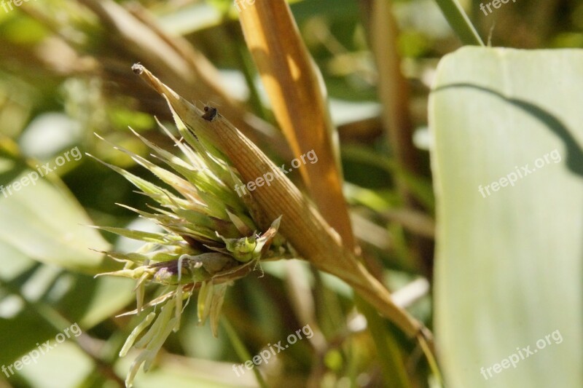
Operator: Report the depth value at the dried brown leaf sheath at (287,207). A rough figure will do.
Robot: 208 mm
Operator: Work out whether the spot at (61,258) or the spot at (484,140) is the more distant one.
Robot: the spot at (61,258)
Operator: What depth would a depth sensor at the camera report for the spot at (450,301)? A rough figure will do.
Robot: 182 mm
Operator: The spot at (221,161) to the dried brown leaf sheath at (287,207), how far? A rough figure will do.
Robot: 19 mm
